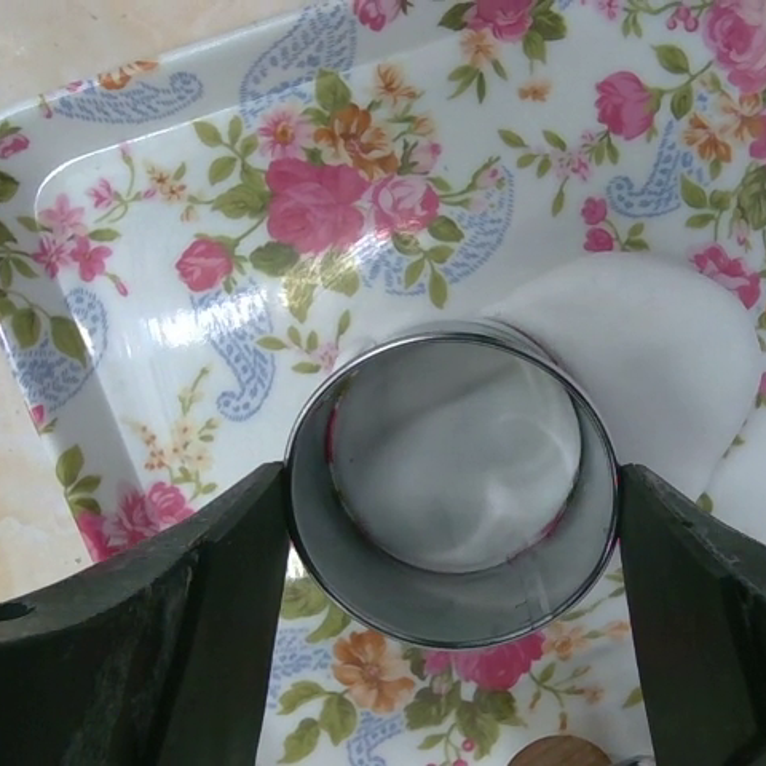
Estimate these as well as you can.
Q1. A vertical line starts at the photo's centre and slides sideways. To reach a side edge without ever crossing the flowered tray located at <264, 198>, which way should it slide, left or right?
A1. Right

Q2. In a left-right mirrored copy of this photo, which side shows the flowered tray located at <264, 198>, left or right?
A2. Right

